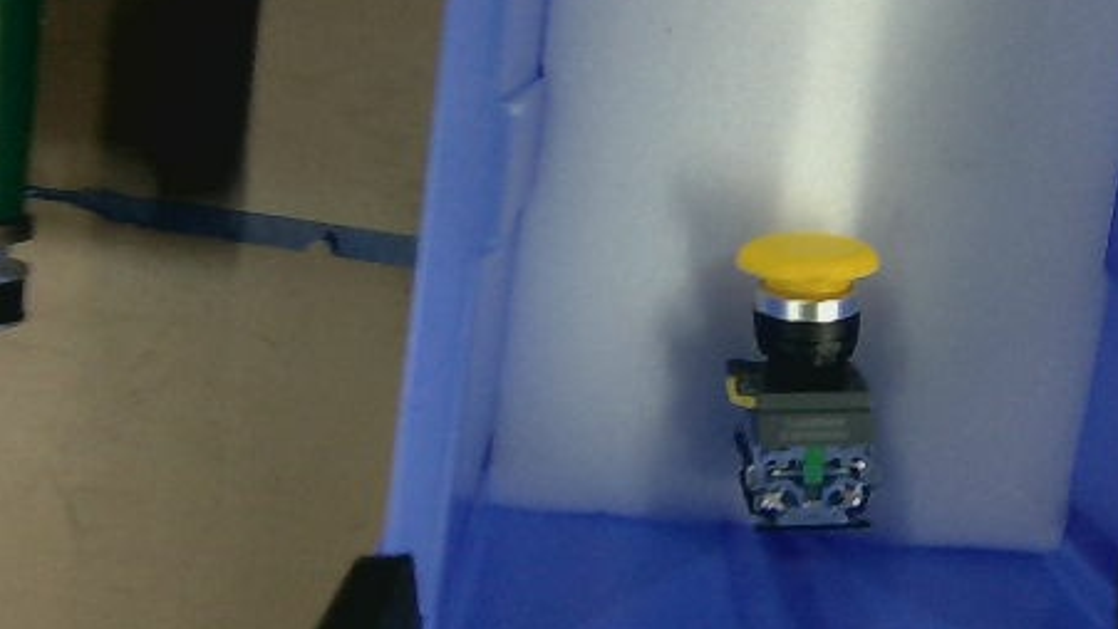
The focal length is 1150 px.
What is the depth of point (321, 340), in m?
0.364
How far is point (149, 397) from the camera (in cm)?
36.3
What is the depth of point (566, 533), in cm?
32.6
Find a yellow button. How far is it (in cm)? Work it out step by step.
Location: (796, 263)
Endpoints: (737, 266), (878, 266)
Span in the image = 878 - 737 = 141 px
Real span ≈ 3.8 cm
Distance = focal length * real span / span in the image = 1150 * 3.8 / 141 = 31.0 cm
